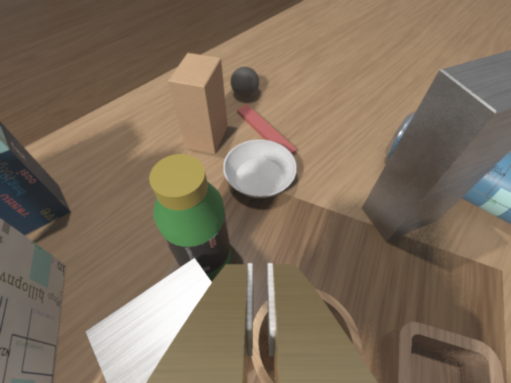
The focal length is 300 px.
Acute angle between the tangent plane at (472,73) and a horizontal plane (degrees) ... 0°
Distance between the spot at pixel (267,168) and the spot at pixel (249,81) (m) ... 0.115 meters
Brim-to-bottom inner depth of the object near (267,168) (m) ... 0.017 meters
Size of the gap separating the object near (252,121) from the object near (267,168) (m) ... 0.008 meters
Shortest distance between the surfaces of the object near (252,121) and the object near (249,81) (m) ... 0.012 meters
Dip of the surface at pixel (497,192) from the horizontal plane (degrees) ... 67°
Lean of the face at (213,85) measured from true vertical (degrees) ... 0°
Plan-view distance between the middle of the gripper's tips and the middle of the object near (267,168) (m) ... 0.149 meters
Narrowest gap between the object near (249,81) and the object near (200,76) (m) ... 0.044 meters
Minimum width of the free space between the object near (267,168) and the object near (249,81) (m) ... 0.083 meters
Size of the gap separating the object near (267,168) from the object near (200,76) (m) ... 0.022 meters
